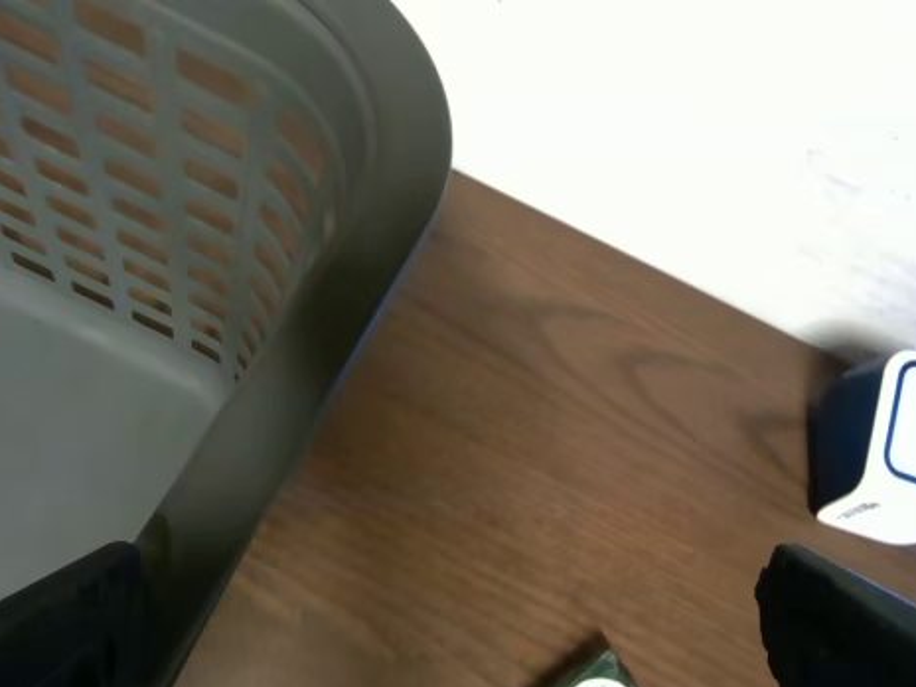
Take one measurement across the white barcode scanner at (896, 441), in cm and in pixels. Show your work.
Physical size ~ 14.1 cm
Edge pixels: (883, 541), (909, 353)
Size in the image = sqrt((909 - 883)**2 + (541 - 353)**2) = 190 px
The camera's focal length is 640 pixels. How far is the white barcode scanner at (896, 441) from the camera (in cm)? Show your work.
Distance from the camera = focal length * physical size / size in the image = 640 * 14.1 / 190 = 47.5 cm
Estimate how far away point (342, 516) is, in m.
0.389
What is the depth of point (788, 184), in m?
0.434
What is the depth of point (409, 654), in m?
0.367
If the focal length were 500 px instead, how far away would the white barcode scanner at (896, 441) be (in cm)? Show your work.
Distance from the camera = focal length * physical size / size in the image = 500 * 14.1 / 190 = 37.1 cm
